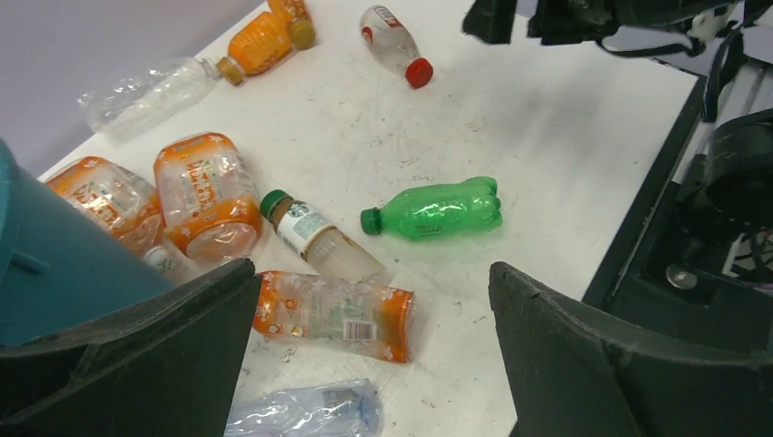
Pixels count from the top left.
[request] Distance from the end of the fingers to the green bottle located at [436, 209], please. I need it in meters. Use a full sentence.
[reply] The gap between the jaw tips and the green bottle located at [436, 209] is about 0.294 m.
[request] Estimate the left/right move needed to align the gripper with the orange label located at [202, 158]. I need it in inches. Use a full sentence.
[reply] Compared with the fingertips, the orange label located at [202, 158] sits off to the side by 8.5 in to the left.
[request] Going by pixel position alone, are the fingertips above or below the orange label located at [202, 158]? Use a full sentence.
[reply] In the image, the fingertips are below the orange label located at [202, 158].
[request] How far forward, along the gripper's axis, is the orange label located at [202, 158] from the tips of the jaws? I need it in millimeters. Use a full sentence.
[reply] Moving straight along its axis, the tool tip reaches the level of the orange label located at [202, 158] after 274 mm.
